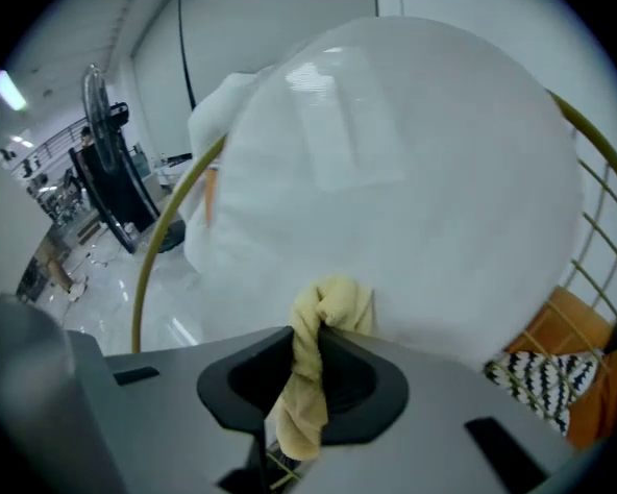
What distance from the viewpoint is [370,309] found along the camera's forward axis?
10.7 cm

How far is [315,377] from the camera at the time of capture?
9.0 cm

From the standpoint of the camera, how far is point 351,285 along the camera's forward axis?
0.362 ft

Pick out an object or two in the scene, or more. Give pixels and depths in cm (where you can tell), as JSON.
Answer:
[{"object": "white seat", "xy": [414, 175]}, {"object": "pale yellow cloth", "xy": [305, 353], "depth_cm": 9.4}]

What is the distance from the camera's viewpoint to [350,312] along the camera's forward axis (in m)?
0.105

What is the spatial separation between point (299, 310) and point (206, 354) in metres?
0.062

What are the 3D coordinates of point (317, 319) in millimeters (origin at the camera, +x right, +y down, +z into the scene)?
(6, 49, 101)

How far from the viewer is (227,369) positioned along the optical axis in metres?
0.053

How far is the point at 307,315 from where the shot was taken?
0.102 m

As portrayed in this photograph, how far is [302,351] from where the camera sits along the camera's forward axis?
0.095 metres

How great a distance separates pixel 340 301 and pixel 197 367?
9.2cm

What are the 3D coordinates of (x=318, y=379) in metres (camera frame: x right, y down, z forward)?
(0.007, 0.093, 0.090)

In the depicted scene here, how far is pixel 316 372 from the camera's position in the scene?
0.298 ft
